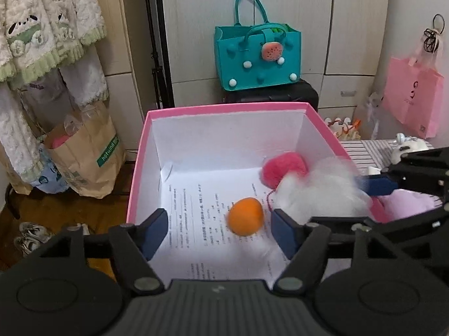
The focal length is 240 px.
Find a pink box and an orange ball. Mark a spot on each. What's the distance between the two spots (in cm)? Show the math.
Pink box: at (140, 158), depth ≈ 22.6 cm
Orange ball: at (245, 216), depth ≈ 26.3 cm
Gap across the image ≈ 12.4 cm
Depth gap = 26.3 - 22.6 = 3.7 cm
Distance = √(gap across the image² + depth gap²) = √(12.4² + 3.7²) = 12.9 cm
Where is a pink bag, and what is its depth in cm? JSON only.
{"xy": [411, 99], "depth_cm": 75.1}
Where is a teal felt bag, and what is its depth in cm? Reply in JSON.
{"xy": [258, 56], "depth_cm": 76.0}
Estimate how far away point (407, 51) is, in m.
0.777
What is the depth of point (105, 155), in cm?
94.6
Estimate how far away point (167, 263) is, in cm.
24.7
